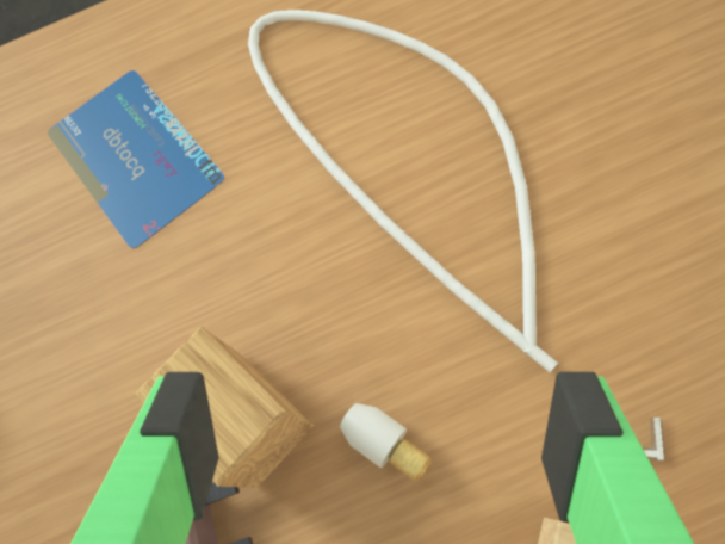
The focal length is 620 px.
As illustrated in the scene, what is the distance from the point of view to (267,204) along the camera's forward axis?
0.282 meters

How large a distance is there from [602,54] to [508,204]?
88 millimetres

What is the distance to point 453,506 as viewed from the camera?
9.02 inches

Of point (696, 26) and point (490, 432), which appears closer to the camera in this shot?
point (490, 432)

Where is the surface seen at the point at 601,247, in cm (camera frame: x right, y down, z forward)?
(9.8, -1.0, 25.5)

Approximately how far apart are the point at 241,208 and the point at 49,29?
16.1 cm

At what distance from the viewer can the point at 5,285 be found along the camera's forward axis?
11.20 inches

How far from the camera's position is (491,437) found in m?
0.236

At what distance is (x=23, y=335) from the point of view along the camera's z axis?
275mm

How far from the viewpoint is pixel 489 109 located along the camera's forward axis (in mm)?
279

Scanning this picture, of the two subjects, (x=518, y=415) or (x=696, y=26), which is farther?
(x=696, y=26)

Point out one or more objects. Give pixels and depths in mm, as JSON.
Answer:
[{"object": "card", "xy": [135, 158], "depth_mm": 298}, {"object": "plug", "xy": [383, 440], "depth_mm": 224}, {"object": "block", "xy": [237, 409], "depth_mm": 204}]

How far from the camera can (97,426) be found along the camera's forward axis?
257 mm

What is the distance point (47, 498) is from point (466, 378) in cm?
17.5

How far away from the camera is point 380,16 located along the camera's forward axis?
1.016 feet

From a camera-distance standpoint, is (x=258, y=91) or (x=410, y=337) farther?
(x=258, y=91)

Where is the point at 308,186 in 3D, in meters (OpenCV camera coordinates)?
(-0.025, -0.039, 0.282)

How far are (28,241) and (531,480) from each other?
24.5 centimetres
